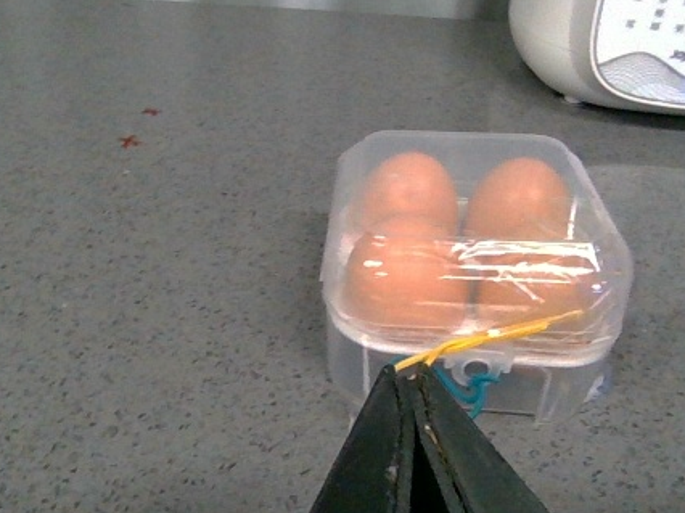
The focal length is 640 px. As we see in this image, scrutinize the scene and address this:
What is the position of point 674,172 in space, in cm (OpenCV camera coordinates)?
(20.8, -5.2, 40.0)

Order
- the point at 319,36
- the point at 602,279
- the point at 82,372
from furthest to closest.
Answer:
1. the point at 319,36
2. the point at 82,372
3. the point at 602,279

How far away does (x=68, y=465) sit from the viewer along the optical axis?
0.648ft

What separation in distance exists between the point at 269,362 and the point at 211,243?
0.276 feet

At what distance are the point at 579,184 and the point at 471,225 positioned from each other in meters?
0.044

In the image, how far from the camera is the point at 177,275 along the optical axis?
28.0 cm

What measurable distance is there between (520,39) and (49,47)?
38.4 centimetres

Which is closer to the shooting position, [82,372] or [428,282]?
[428,282]

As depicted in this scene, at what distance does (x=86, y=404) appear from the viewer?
218 millimetres

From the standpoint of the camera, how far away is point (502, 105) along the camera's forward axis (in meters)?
0.474

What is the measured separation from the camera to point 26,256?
0.285 m

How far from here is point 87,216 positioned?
31.6 centimetres

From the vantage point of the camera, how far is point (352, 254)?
21.5cm

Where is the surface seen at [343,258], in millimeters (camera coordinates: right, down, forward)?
(0, 1, 220)

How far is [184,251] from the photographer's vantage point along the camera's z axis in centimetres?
29.6

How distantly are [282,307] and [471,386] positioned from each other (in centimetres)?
9.0

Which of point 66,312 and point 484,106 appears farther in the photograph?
point 484,106

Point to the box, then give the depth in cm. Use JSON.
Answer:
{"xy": [354, 343], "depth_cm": 20.8}
